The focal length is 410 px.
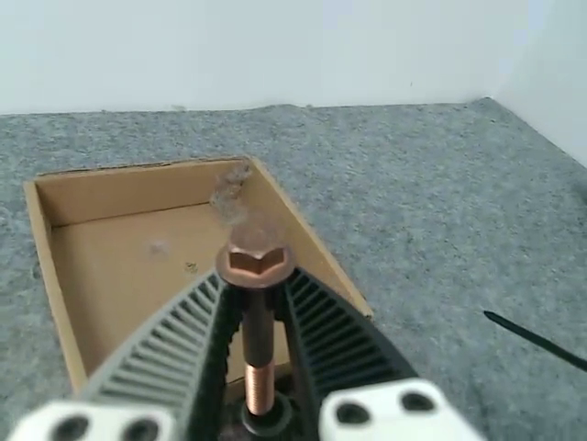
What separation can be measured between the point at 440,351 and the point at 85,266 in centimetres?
25.4

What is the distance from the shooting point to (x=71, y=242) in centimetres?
28.4

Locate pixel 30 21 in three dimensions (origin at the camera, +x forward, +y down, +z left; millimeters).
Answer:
(338, -165, 215)

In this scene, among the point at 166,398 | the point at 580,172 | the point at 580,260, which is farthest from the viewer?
the point at 580,172

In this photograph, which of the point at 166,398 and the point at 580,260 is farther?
the point at 580,260

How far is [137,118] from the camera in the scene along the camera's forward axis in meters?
0.428

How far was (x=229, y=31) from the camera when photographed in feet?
1.404

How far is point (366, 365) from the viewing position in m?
0.084

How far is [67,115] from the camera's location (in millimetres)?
402

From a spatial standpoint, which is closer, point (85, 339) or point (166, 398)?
point (166, 398)

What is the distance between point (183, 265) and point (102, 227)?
67mm

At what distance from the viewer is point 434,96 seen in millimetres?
657

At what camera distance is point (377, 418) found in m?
0.070

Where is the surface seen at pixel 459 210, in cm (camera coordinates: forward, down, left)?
(44.7, -1.3, -18.0)

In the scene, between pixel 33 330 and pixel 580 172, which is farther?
pixel 580 172

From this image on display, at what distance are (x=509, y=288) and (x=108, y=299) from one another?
1.079 feet

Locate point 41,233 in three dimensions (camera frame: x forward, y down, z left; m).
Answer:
(0.242, 0.006, 0.146)

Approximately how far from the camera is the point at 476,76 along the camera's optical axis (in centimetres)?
67.8

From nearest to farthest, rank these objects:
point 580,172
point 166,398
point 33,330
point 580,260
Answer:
1. point 166,398
2. point 33,330
3. point 580,260
4. point 580,172

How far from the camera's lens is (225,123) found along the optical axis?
1.521 feet

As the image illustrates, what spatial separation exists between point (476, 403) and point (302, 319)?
236 mm

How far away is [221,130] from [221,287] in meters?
0.366

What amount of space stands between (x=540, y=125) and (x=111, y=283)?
699 millimetres
